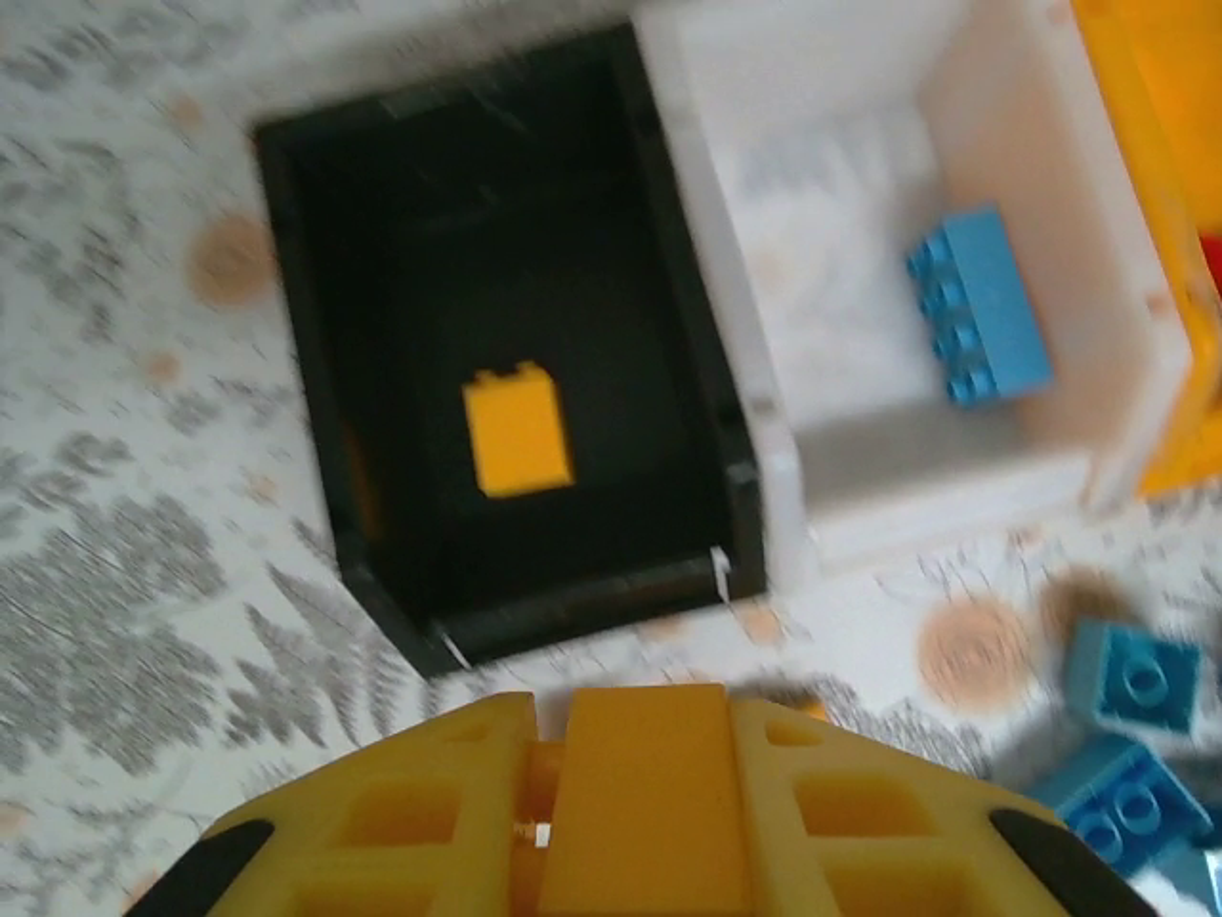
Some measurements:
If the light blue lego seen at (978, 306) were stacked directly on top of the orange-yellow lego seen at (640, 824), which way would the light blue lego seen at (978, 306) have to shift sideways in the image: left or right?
left
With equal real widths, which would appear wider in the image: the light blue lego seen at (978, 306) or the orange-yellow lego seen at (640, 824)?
the orange-yellow lego
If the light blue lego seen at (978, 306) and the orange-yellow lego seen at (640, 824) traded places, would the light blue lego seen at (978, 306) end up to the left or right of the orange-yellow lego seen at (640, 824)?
left
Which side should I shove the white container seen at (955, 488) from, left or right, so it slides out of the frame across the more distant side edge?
right
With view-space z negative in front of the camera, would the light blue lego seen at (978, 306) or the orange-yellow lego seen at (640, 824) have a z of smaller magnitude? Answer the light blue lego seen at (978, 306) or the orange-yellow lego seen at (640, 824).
the orange-yellow lego
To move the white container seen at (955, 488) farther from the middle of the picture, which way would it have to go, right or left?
right
